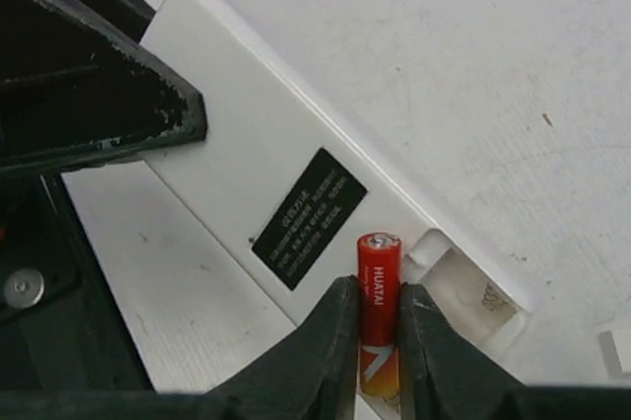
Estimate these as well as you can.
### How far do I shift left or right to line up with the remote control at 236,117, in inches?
1.5 inches left

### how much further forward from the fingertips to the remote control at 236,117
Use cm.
3.9 centimeters

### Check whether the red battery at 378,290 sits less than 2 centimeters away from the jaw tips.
Yes

